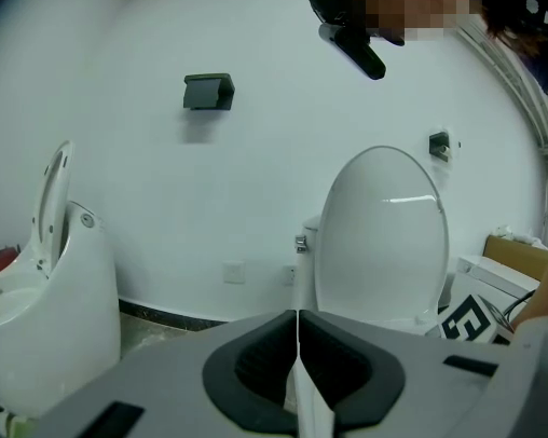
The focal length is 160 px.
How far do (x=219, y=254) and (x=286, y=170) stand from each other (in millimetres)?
444

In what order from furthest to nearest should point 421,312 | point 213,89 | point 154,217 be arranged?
point 154,217 > point 213,89 > point 421,312

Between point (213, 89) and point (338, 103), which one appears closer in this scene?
point (213, 89)

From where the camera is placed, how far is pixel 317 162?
2.104 feet

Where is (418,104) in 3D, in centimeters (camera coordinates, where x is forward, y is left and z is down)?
(59.9, -76.5, -67.1)

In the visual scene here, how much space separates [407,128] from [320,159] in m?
0.522

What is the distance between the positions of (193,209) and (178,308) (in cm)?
49.9

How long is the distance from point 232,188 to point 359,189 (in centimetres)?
48.9

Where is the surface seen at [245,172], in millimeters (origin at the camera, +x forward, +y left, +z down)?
(653, 116, -189)

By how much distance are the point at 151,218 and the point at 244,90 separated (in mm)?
696

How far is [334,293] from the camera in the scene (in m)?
0.295

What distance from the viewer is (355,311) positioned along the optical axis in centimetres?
29.1

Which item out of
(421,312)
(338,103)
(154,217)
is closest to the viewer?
(421,312)

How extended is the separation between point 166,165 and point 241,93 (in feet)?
1.460

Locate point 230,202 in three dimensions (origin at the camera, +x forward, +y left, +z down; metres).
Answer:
(0.663, 0.178, -0.069)

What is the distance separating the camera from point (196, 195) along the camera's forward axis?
0.666m

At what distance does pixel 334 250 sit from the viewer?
310 mm

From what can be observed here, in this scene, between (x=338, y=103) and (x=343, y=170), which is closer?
(x=343, y=170)

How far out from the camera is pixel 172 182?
665mm

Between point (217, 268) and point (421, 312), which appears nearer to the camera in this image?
point (421, 312)

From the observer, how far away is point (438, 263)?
0.288 metres

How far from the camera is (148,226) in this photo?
68.2 cm

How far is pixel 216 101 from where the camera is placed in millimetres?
543
